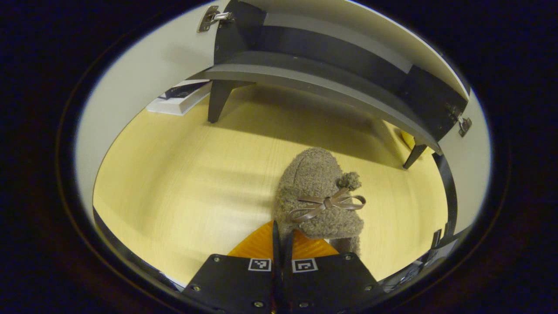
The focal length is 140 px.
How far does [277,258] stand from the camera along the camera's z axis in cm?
7.0

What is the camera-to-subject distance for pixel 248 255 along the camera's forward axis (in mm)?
72

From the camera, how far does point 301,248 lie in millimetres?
83

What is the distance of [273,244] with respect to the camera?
8.9cm
